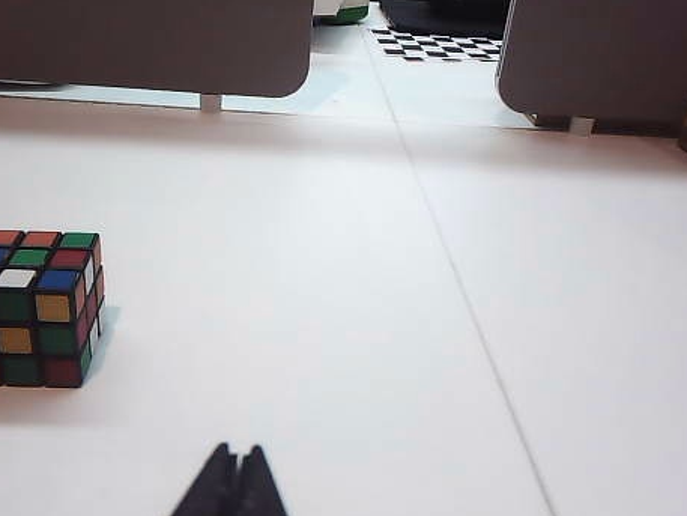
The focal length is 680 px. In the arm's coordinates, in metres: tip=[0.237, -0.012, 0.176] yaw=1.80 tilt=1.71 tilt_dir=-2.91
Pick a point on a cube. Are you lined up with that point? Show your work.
Cube: at (24, 297)
Going straight down, the gripper lands: below the picture
Offset right in the picture ≈ -0.118 m
Offset up in the picture ≈ 0.201 m
Picture right, in the arm's axes = (cos(yaw), sin(yaw)) = (cos(1.80), sin(1.80)) = (-0.227, 0.974)
Picture up, in the arm's axes = (-sin(yaw), cos(yaw)) = (-0.974, -0.227)
Move = offset right × picture right + offset up × picture up = -0.118 × (-0.227, 0.974) + 0.201 × (-0.974, -0.227) = (-0.169, -0.161) m
New position = tip + move = (0.237, -0.012) + (-0.169, -0.161) = (0.068, -0.173) m
Distance to move = √((-0.169)² + (-0.161)²) = 0.233 m
Lined up (within 0.02 m)? 0.233 ≥ 0.02, so no
